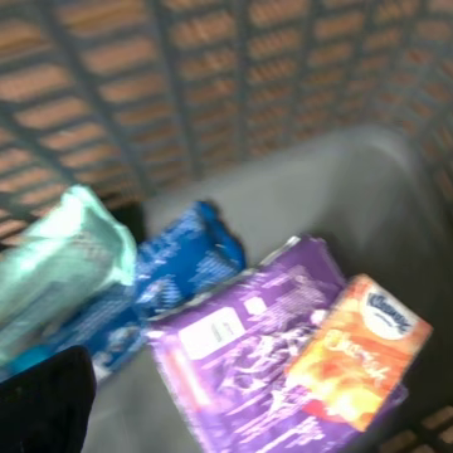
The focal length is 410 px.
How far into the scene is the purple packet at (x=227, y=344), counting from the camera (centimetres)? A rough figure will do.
It's 25 cm away.
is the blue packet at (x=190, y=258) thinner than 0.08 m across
yep
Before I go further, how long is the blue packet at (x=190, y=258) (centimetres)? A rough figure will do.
My estimate is 8 cm.
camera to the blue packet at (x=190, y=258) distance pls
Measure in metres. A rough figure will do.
The depth is 0.29 m.
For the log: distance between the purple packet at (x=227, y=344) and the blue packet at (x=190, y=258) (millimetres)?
About 69 mm.
